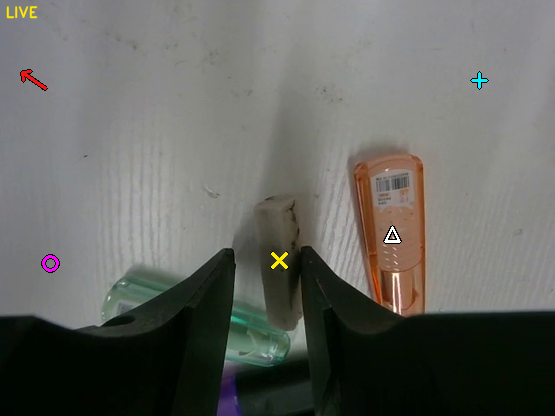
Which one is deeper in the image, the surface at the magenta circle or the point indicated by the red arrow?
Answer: The surface at the magenta circle
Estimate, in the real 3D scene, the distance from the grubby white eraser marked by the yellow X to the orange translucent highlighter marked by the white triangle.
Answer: About 4.7 cm
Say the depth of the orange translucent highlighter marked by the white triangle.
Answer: About 14.0 cm
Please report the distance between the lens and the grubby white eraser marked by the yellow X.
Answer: About 13.5 cm
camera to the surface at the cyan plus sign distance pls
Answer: About 13.7 cm
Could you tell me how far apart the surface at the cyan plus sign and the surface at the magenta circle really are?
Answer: About 20.1 cm
